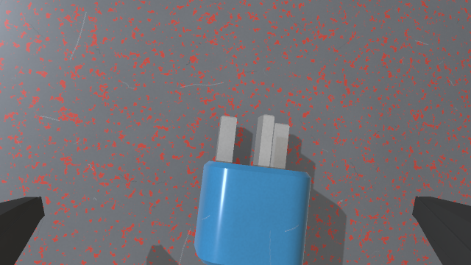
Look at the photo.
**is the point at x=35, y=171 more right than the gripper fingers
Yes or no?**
No

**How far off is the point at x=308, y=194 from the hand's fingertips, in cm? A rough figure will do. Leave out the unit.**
3

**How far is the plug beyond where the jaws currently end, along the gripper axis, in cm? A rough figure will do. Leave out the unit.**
1

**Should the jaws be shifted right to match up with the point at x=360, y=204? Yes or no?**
Yes

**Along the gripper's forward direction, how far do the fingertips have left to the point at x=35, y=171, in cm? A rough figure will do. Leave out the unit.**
3

